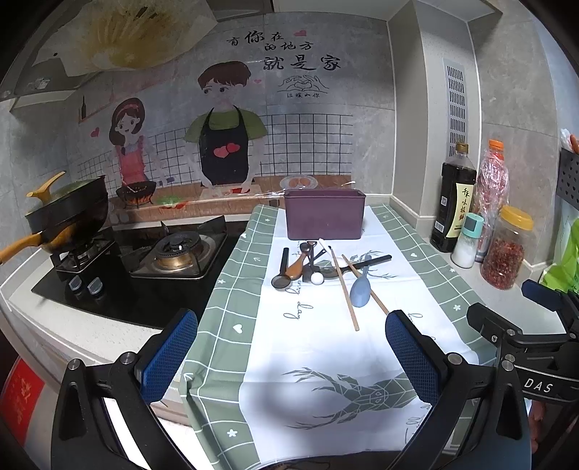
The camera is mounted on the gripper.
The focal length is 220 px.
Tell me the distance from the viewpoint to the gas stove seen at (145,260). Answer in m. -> roughly 0.460 m
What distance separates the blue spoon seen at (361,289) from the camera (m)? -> roughly 0.350 m
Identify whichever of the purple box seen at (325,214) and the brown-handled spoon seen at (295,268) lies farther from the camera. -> the purple box
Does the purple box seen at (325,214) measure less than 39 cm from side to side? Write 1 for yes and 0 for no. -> 1
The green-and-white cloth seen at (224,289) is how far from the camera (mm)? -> roughly 353 mm
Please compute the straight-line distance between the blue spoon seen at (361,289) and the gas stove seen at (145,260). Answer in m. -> roughly 0.486 m
